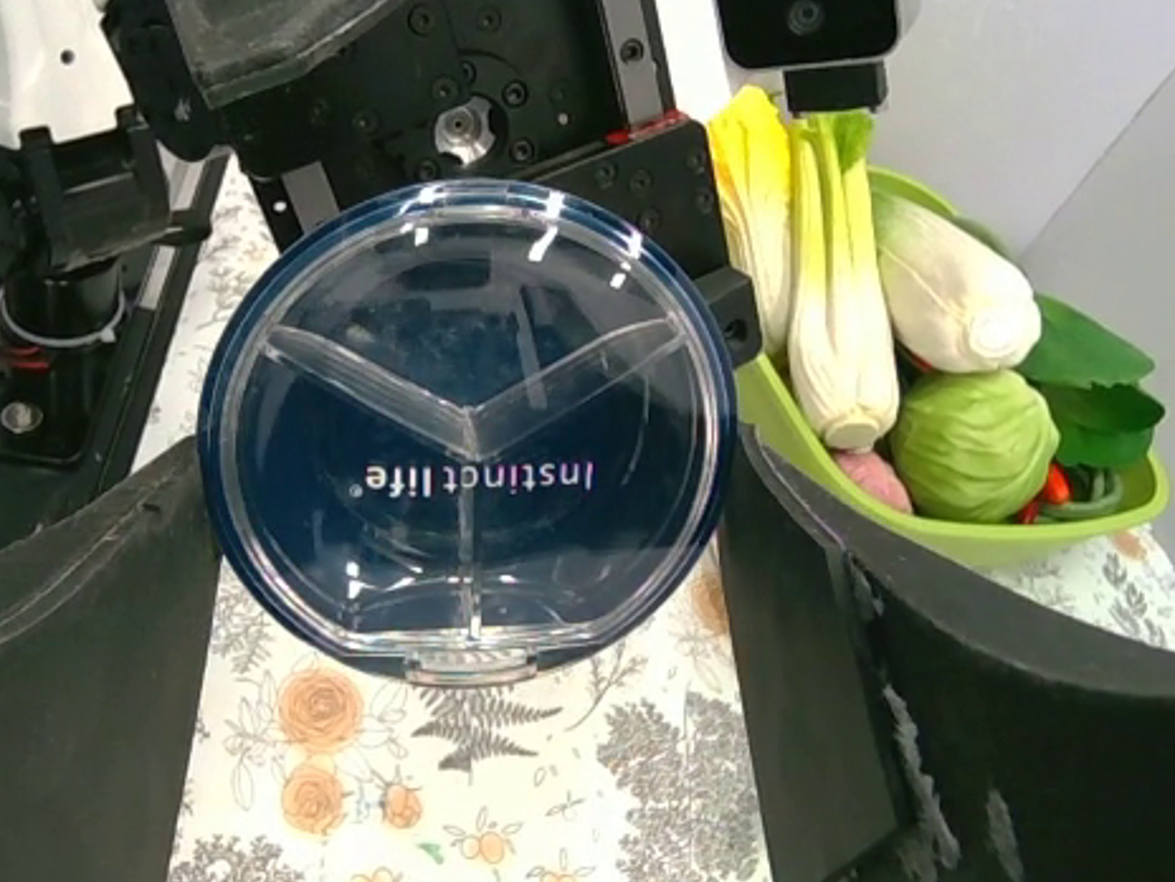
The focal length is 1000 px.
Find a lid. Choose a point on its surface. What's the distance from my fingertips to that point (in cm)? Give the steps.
Where the fingertips would meet: at (477, 461), depth: about 14.9 cm
Lid: at (467, 411), depth: about 13.3 cm
Forward = object depth - fingertip depth = 13.3 - 14.9 = -1.6 cm
Right of the fingertips: about -0.1 cm
Down from the fingertips: about -0.9 cm
Straight-line distance = sqrt(forward^2 + right^2 + down^2) = sqrt((-1.6)^2 + (-0.1)^2 + (-0.9)^2) = 1.8 cm
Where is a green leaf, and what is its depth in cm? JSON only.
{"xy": [1107, 421], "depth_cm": 62.1}
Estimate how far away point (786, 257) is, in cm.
63.6
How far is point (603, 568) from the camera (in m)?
0.14
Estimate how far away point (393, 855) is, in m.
0.42
